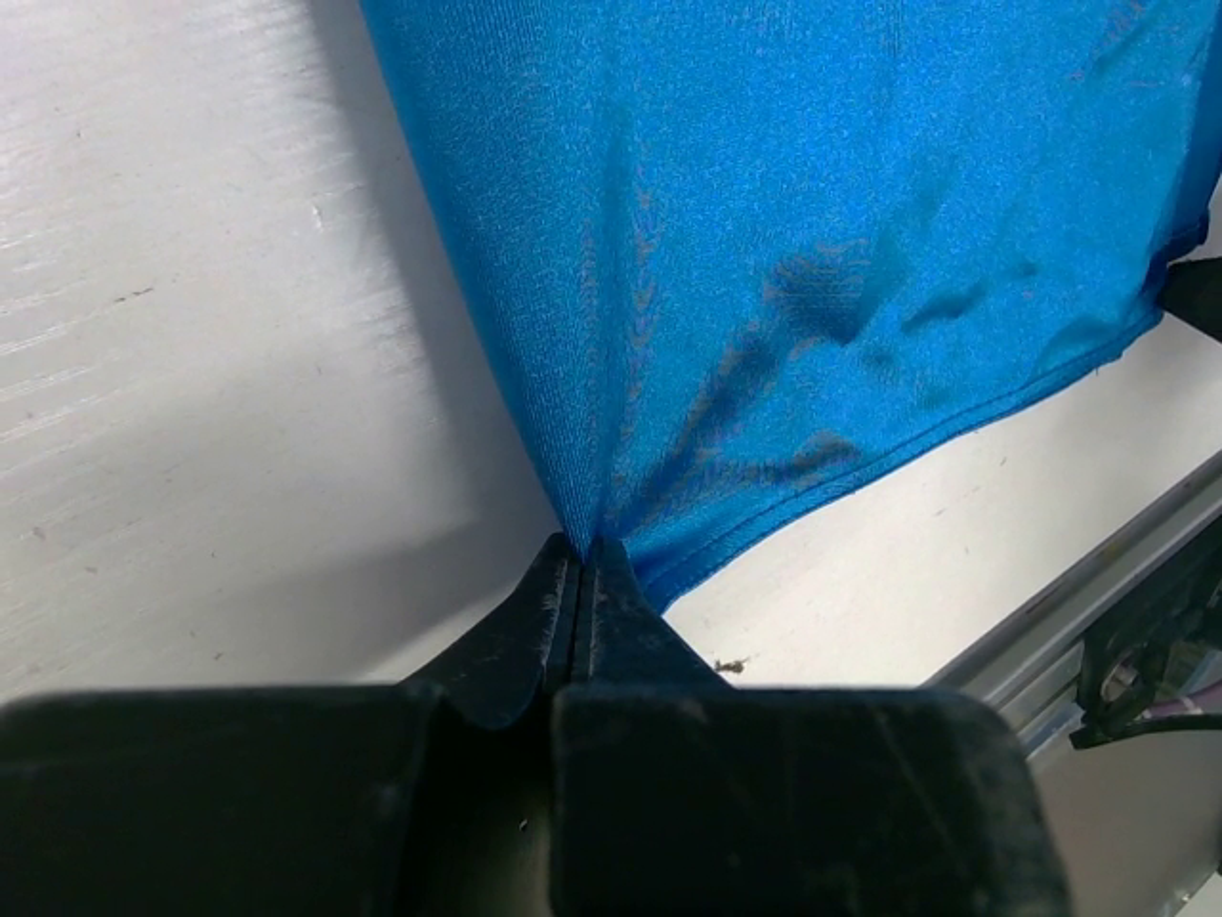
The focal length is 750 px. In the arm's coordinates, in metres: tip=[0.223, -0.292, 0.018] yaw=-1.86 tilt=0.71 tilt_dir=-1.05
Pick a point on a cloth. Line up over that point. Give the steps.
Cloth: at (774, 243)
Where the gripper would land: (561, 528)
Offset right in the picture ≈ 0.049 m
Offset up in the picture ≈ 0.055 m
Picture right, in the arm's axes = (cos(yaw), sin(yaw)) = (cos(-1.86), sin(-1.86)) = (-0.285, -0.958)
Picture up, in the arm's axes = (-sin(yaw), cos(yaw)) = (0.958, -0.285)
Move = offset right · picture right + offset up · picture up = 0.049 · (-0.285, -0.958) + 0.055 · (0.958, -0.285) = (0.039, -0.063) m
New position = tip + move = (0.223, -0.292) + (0.039, -0.063) = (0.262, -0.355) m
Distance to move = √(0.039² + (-0.063)²) = 0.074 m
Lined up already (within 0.02 m)? 0.074 ≥ 0.02, so no
